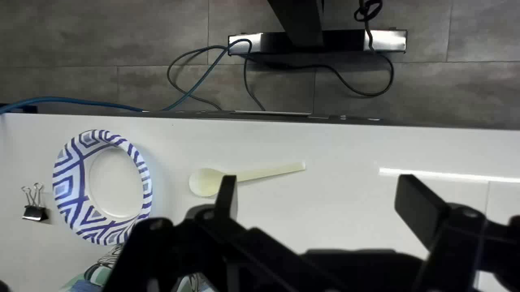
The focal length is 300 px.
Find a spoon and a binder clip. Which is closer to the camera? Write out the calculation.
Spoon: pixel (206, 177), depth ~ 37.2 cm
Binder clip: pixel (35, 213), depth ~ 44.7 cm
Comparison: 37.2 < 44.7
Closer to the camera: spoon
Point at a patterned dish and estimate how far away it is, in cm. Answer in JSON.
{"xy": [103, 229], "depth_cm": 40.0}
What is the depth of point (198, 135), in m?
0.377
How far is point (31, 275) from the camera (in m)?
0.475
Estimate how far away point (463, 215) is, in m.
0.114
